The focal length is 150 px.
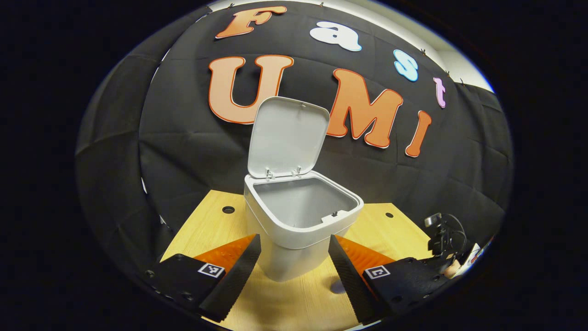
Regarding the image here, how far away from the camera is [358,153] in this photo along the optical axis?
0.644m

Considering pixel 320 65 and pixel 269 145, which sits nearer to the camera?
pixel 269 145

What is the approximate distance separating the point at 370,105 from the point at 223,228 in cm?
85.7

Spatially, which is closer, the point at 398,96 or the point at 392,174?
the point at 398,96

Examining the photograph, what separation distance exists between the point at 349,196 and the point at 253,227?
249mm

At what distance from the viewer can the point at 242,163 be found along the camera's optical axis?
659 mm

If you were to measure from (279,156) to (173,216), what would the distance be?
867 mm

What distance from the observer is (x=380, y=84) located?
473 mm

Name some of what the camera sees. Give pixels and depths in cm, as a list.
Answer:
- white desktop bin (294, 238): 20.4 cm

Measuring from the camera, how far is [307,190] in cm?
47.7

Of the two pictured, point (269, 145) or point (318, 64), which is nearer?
point (269, 145)

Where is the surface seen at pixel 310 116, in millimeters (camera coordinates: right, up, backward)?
(46, 160, -355)

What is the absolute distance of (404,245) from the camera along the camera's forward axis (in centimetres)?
46.3

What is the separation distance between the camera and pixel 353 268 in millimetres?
77

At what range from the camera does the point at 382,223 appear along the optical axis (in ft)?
2.167

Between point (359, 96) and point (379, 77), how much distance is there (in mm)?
190

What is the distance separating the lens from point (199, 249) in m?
0.363

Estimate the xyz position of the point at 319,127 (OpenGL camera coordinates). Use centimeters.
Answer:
(7.3, 13.7, -38.8)
